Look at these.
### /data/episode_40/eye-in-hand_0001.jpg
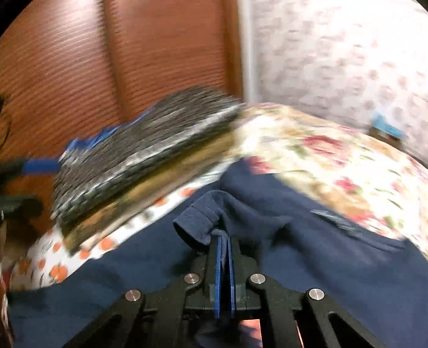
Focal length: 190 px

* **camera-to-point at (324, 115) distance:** 1518 mm
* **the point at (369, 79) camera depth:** 1045 mm
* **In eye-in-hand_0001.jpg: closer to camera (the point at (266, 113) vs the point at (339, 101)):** the point at (266, 113)
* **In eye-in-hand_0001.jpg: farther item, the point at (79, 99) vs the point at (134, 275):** the point at (79, 99)
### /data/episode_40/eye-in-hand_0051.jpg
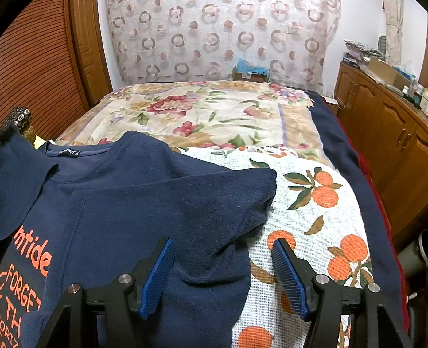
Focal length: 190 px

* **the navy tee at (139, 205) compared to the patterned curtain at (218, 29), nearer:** the navy tee
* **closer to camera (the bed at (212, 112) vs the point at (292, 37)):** the bed at (212, 112)
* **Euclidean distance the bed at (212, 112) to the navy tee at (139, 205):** 712 mm
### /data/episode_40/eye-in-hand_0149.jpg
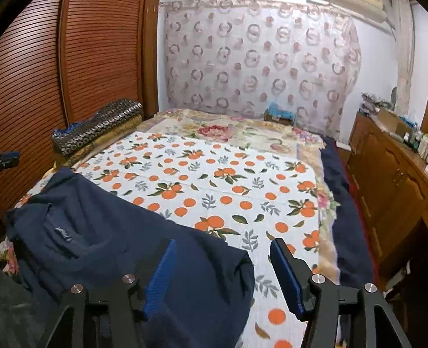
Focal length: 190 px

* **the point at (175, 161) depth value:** 381 mm
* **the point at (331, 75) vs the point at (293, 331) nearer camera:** the point at (293, 331)
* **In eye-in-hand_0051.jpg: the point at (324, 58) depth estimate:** 1263 mm
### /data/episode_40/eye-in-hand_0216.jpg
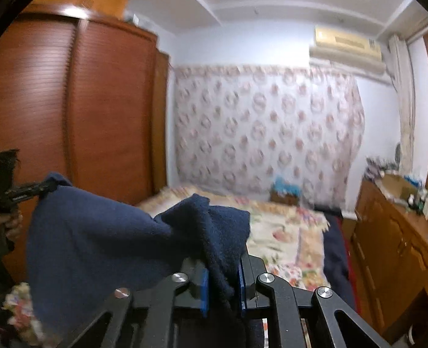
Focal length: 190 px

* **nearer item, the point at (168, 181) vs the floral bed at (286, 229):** the floral bed at (286, 229)
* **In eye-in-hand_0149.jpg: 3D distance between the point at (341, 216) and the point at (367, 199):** 1013 mm
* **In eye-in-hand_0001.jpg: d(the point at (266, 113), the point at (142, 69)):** 729 mm
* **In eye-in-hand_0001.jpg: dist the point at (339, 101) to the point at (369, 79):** 383 mm
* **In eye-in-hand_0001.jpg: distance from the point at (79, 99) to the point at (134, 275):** 690 mm
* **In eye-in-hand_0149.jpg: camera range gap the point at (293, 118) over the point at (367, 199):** 551 mm
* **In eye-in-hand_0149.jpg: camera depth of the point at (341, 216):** 561 mm
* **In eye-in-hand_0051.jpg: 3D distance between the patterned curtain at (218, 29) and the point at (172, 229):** 1772 mm
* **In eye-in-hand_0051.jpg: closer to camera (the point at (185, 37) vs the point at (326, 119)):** the point at (326, 119)
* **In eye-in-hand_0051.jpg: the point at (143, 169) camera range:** 156 mm
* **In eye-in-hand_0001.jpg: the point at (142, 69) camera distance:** 681 mm
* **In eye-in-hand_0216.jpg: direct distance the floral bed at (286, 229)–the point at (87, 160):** 1245 mm
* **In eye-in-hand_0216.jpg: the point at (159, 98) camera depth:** 2024 mm
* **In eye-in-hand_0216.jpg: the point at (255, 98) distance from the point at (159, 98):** 1051 mm
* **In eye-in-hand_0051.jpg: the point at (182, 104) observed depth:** 876 mm
